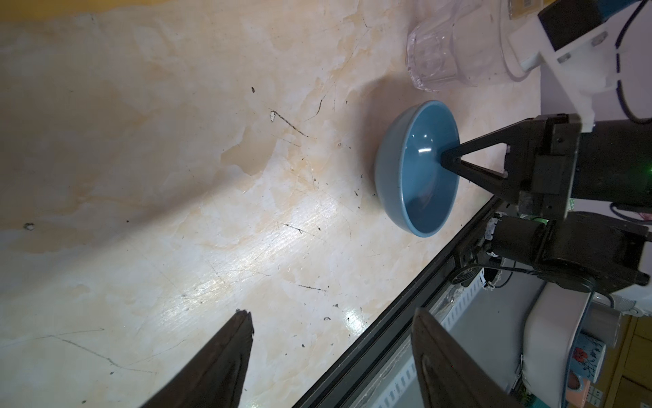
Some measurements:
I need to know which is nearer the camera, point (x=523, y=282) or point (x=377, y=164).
point (x=377, y=164)
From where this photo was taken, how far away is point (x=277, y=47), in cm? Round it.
17
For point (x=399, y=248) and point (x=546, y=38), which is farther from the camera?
point (x=399, y=248)
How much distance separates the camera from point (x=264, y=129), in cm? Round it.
17
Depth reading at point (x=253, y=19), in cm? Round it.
16
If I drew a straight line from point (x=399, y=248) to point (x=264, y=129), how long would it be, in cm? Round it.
20
